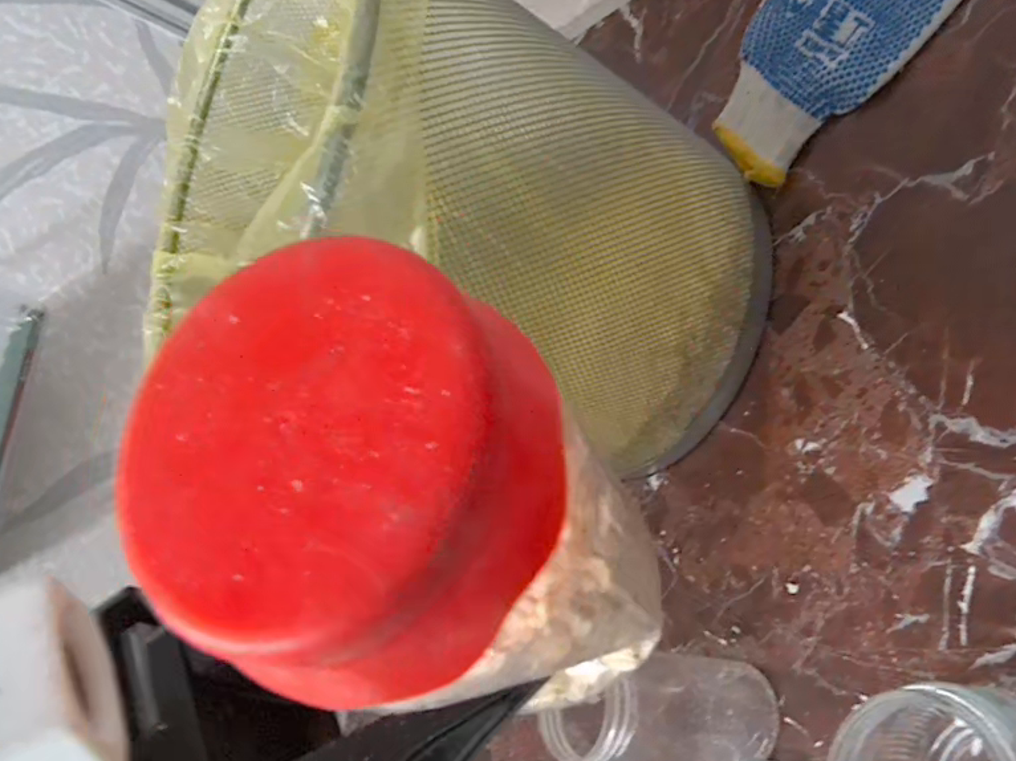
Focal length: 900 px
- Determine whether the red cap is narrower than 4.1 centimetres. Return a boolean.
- false
